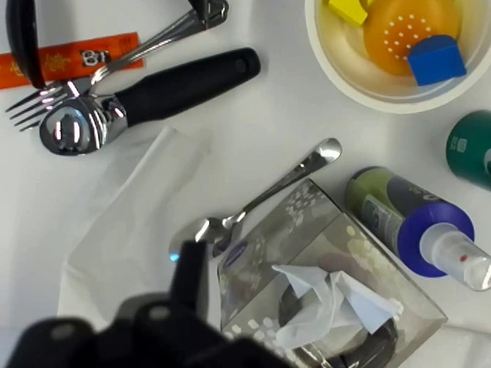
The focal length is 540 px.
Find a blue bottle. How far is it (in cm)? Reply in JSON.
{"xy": [416, 223], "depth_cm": 35.0}
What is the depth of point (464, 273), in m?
0.301
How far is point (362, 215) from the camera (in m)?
0.428
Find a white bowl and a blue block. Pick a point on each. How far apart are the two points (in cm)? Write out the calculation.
White bowl: pixel (346, 62), depth ≈ 43.8 cm
Blue block: pixel (437, 60), depth ≈ 40.4 cm
Difference in the image plane ≈ 6.3 cm
Depth difference = 43.8 - 40.4 = 3.4 cm
Straight-line distance = √(difference in the image plane² + depth difference²) = √(6.3² + 3.4²) = 7.2 cm
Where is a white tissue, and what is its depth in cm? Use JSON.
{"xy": [310, 319], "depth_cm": 33.2}
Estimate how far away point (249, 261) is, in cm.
41.6
